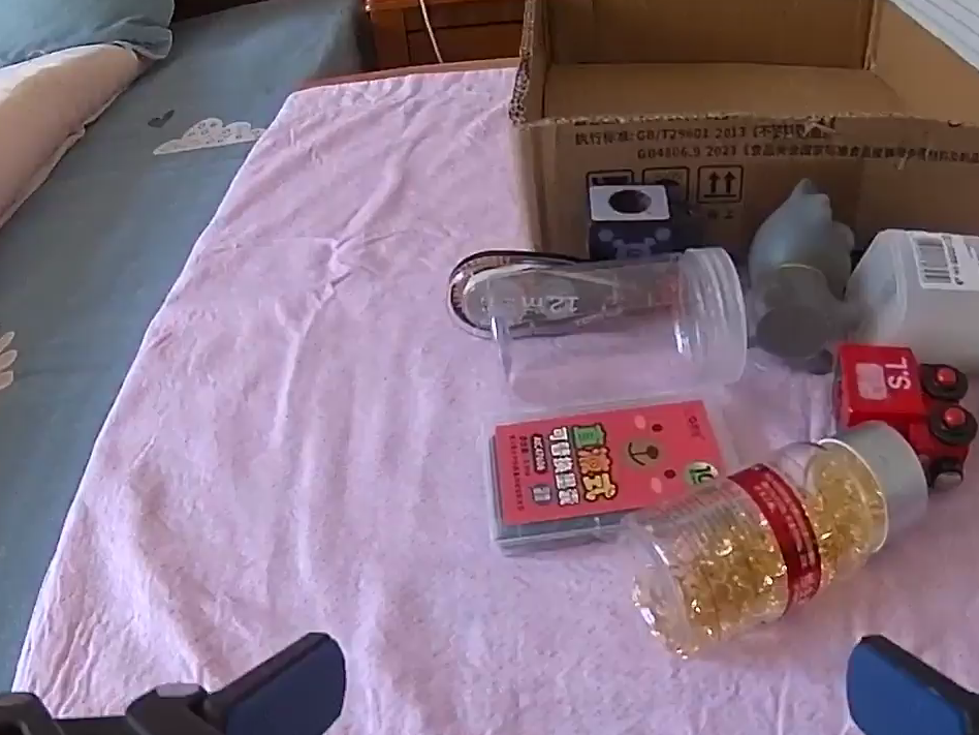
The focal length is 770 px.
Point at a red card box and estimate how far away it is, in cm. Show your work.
Pixel: (595, 477)
Endpoints: (490, 485), (721, 452)
Span in pixels = √((721 - 490)² + (485 - 452)²) = 233 px
True span ≈ 8.0 cm
Depth = focal length · true span / span in pixels = 770 · 8.0 / 233 = 26.4 cm
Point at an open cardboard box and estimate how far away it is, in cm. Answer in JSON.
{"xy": [770, 157], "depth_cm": 30.7}
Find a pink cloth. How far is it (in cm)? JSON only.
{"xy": [318, 342], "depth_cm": 32.3}
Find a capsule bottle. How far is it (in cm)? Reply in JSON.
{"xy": [770, 549], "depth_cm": 20.3}
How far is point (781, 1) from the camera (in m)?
0.459
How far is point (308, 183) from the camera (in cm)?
41.4
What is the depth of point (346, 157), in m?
0.434
